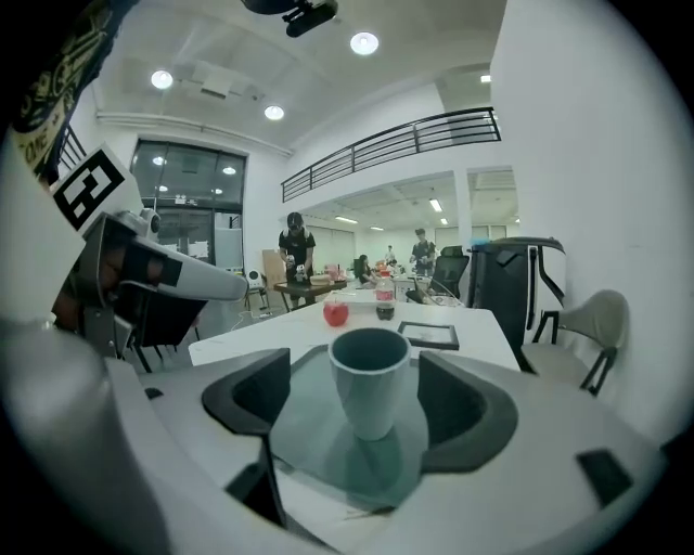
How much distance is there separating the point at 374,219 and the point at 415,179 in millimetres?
3540

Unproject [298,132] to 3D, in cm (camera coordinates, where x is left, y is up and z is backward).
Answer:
(170.7, 470.5, -430.3)

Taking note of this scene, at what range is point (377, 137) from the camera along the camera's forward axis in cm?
305.0

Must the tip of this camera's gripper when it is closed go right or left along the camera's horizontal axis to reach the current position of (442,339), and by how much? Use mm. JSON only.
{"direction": "right", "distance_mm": 226}

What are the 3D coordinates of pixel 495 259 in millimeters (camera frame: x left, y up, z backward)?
(-979, 104, -902)

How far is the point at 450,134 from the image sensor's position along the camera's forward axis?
218.3 centimetres

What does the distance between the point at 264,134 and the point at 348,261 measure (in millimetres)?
6075

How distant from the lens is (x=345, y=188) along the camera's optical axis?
3.662m

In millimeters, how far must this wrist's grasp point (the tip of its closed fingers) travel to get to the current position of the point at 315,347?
271

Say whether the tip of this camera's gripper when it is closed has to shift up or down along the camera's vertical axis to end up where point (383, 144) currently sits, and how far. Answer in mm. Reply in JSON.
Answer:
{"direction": "up", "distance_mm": 2922}

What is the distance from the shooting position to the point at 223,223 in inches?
174.16

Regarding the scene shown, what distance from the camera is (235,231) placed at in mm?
4727

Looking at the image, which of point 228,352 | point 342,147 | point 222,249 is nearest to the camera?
point 228,352

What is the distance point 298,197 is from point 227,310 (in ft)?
12.749

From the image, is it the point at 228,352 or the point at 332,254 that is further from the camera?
the point at 332,254

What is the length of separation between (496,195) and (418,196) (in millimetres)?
1923

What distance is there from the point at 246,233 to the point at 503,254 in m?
6.030

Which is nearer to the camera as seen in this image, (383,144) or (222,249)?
(383,144)

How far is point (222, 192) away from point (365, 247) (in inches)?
231.28

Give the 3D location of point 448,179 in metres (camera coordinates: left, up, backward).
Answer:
(-1.955, 1.911, -2.731)

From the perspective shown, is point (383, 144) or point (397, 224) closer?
point (383, 144)

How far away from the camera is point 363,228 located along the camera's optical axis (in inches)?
283.44

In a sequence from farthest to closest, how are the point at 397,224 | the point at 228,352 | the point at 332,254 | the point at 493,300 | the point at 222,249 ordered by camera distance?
the point at 332,254 > the point at 397,224 > the point at 222,249 > the point at 493,300 > the point at 228,352

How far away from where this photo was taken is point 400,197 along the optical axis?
3.887m

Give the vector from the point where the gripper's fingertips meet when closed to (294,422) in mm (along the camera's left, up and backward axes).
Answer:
(68, -146, -65)

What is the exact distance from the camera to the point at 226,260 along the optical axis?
4.560 m

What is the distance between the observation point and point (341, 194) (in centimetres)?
376.6
